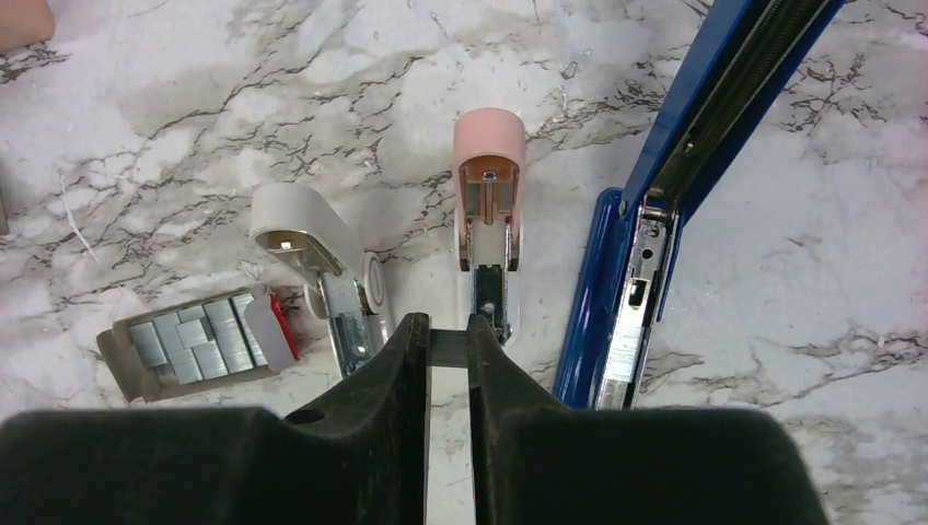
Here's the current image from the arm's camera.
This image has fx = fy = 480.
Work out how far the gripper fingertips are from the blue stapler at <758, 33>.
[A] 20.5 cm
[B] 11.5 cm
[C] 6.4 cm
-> B
